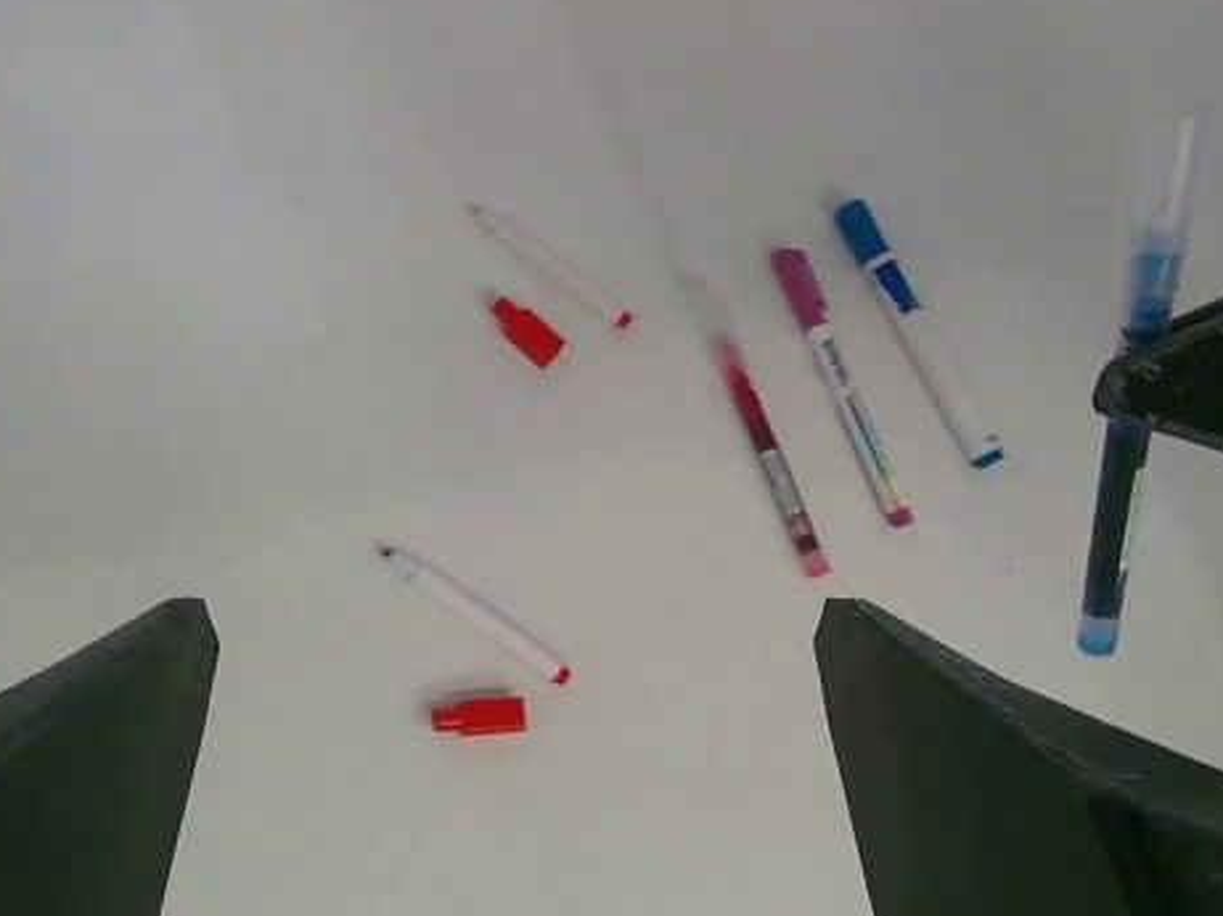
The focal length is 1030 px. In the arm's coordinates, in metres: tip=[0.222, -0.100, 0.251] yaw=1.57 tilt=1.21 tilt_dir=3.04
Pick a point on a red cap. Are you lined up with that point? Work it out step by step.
Red cap: pixel (496, 716)
Going straight down, the gripper lands at: (347, 754)
Gap right in the image ~ 0.054 m
Gap up in the image ~ 0.014 m
Image right, in the arm's axes = (cos(yaw), sin(yaw)) = (cos(1.57), sin(1.57)) = (0.001, 1.000)
Image up, in the arm's axes = (-sin(yaw), cos(yaw)) = (-1.000, 0.001)
Move = gap right * image right + gap up * image up = 0.054 * (0.001, 1.000) + 0.014 * (-1.000, 0.001) = (-0.014, 0.054) m
New position = tip + move = (0.222, -0.100) + (-0.014, 0.054) = (0.208, -0.046) m
Length of the move = sqrt((-0.014)**2 + 0.054**2) = 0.056 m
Lined up (within 0.02 m)? 0.056 >= 0.02, so no
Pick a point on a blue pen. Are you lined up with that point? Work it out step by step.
Blue pen: pixel (861, 229)
Going straight down, the gripper lands at: (347, 754)
Gap right in the image ~ 0.236 m
Gap up in the image ~ 0.248 m
Image right, in the arm's axes = (cos(yaw), sin(yaw)) = (cos(1.57), sin(1.57)) = (0.001, 1.000)
Image up, in the arm's axes = (-sin(yaw), cos(yaw)) = (-1.000, 0.001)
Move = gap right * image right + gap up * image up = 0.236 * (0.001, 1.000) + 0.248 * (-1.000, 0.001) = (-0.248, 0.236) m
New position = tip + move = (0.222, -0.100) + (-0.248, 0.236) = (-0.026, 0.136) m
Length of the move = sqrt((-0.248)**2 + 0.236**2) = 0.342 m
Lined up (within 0.02 m)? 0.342 >= 0.02, so no
